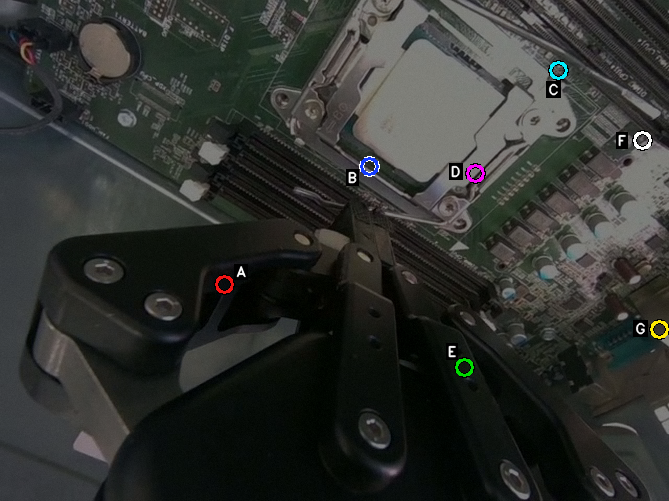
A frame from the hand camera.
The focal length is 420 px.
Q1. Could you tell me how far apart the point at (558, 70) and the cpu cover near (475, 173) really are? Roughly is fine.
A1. 0.05 m

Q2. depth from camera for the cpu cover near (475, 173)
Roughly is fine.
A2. 0.17 m

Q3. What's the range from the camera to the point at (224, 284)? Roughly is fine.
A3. 0.09 m

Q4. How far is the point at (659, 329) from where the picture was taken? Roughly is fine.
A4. 0.18 m

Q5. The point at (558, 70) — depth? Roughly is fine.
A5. 0.15 m

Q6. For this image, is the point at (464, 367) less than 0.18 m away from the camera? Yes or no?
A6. yes

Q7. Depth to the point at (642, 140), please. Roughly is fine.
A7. 0.16 m

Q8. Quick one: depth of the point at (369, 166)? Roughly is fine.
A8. 0.17 m

